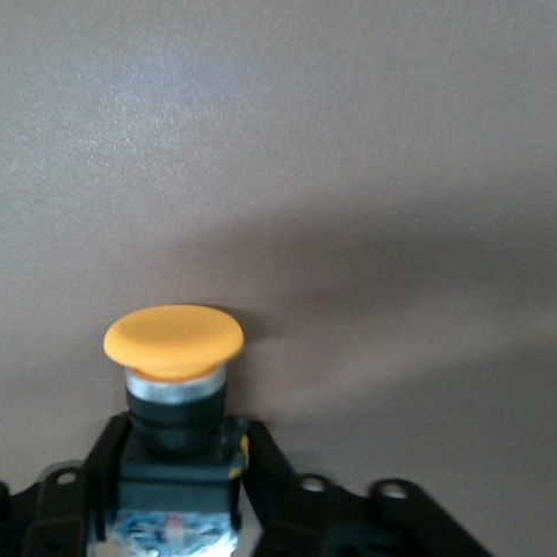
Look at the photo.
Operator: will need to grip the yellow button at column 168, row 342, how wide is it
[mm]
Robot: 38
